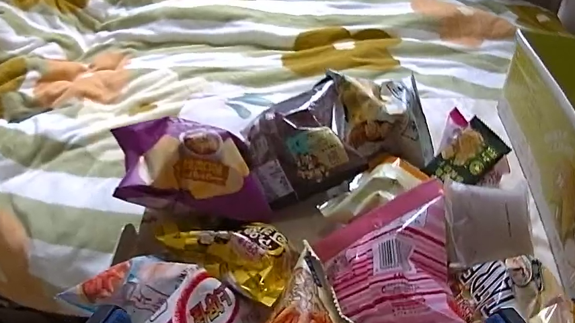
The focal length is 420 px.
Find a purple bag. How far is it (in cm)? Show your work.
Location: (181, 161)
Edges: (187, 206), (199, 123)
Apparent size = √((199 - 187)² + (206 - 123)²) = 84 px
Real size ≈ 7.2 cm
Depth = focal length × real size / apparent size = 420 × 7.2 / 84 = 36.0 cm
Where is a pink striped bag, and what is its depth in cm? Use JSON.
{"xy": [386, 264], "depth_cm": 27.4}
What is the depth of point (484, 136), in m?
0.40
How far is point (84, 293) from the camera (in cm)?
25.1
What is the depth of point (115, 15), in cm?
105.0
